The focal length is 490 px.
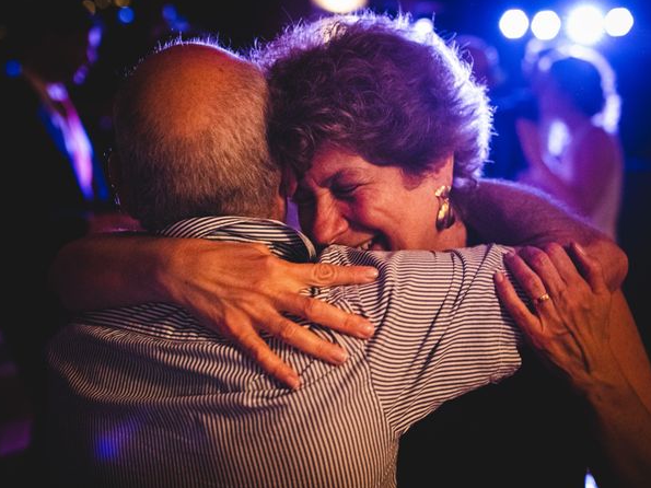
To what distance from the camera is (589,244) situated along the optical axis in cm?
151

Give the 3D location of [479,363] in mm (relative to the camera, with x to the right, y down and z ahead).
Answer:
(356, 277, 1128)

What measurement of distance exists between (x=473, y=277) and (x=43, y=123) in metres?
3.01

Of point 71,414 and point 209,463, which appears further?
point 71,414

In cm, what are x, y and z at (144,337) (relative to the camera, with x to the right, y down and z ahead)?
(-42, 22, 112)

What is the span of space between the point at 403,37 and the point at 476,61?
2.17 meters

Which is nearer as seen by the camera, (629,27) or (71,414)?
(71,414)

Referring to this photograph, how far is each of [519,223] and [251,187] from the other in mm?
989

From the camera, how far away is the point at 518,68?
9.06m

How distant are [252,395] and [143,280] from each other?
45 centimetres

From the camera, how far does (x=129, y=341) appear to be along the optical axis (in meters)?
1.11

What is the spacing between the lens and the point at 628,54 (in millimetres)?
8334

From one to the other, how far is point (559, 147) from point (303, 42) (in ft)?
11.1

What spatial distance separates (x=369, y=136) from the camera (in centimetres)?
151

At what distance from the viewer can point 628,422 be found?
1.30 metres

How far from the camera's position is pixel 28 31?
331cm

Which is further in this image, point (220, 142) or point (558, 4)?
point (558, 4)

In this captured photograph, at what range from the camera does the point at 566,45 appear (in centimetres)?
784

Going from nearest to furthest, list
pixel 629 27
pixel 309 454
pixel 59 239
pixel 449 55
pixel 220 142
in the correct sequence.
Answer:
pixel 309 454 → pixel 220 142 → pixel 449 55 → pixel 59 239 → pixel 629 27

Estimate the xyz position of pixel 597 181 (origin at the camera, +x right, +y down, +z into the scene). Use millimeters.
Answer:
(1906, -441, 3407)

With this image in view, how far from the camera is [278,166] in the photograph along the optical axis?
4.46 ft

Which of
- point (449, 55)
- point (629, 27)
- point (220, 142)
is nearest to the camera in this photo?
point (220, 142)

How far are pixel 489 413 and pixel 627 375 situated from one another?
1.47 feet
